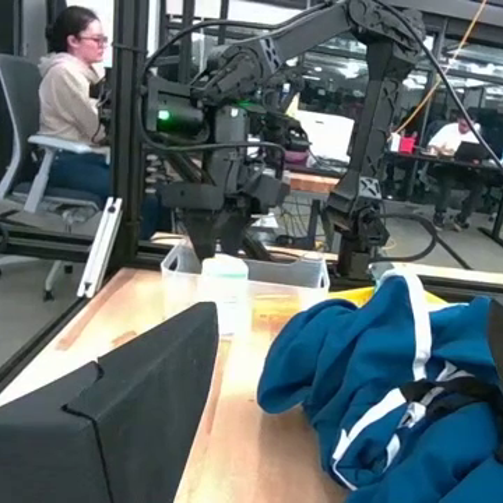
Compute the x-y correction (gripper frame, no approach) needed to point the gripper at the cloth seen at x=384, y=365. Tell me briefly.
0.034m to the right and 0.135m down, roughly.
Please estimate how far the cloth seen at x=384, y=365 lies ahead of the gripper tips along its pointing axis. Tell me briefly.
About 0.179m.
